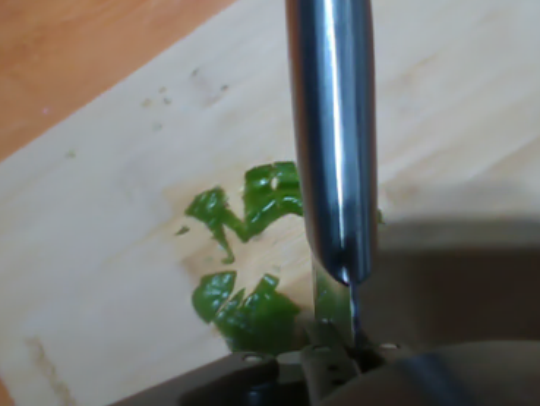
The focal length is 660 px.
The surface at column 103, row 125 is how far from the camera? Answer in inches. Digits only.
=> 13.0
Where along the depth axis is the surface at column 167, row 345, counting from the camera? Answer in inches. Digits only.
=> 13.4
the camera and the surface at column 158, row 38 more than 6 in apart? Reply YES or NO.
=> YES
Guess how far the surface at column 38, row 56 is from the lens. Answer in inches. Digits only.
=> 13.6
